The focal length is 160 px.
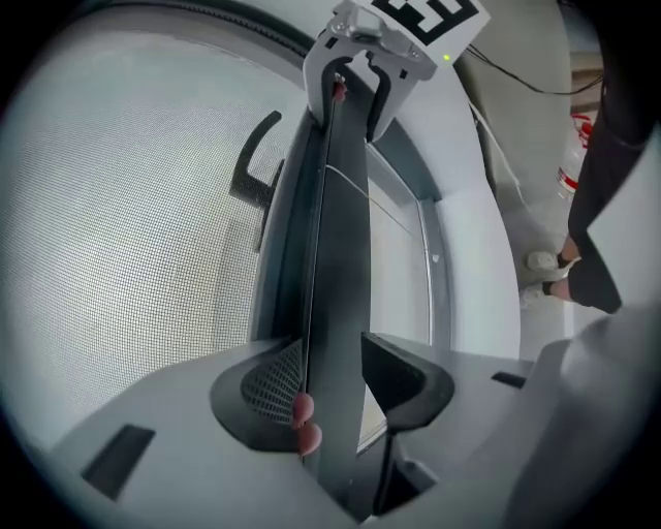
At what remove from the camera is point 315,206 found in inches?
5.53

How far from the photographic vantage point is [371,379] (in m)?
0.100

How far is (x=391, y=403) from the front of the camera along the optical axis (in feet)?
0.246

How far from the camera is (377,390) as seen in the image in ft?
0.306
